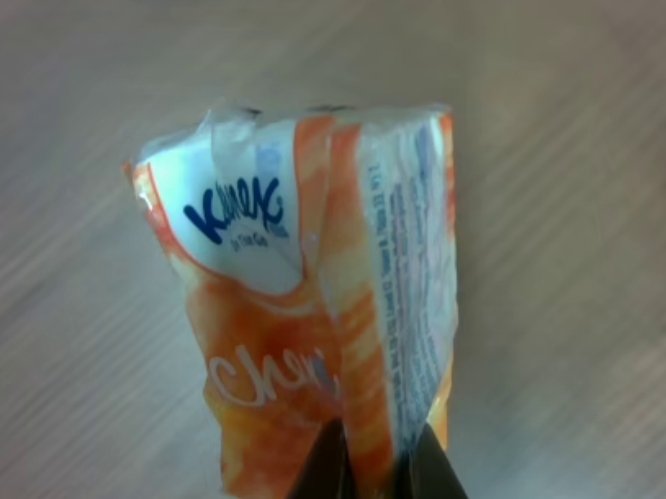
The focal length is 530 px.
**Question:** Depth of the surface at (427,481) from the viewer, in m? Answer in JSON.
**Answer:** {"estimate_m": 0.069}

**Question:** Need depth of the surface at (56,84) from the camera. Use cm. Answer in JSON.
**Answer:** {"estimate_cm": 23.4}

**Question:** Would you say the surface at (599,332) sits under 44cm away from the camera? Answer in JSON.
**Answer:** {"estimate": true}

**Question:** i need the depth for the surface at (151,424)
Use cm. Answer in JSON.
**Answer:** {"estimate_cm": 23.5}

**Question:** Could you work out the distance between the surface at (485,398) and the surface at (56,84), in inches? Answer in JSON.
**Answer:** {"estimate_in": 9.1}

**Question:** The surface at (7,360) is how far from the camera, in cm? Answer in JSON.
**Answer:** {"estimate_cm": 23.4}

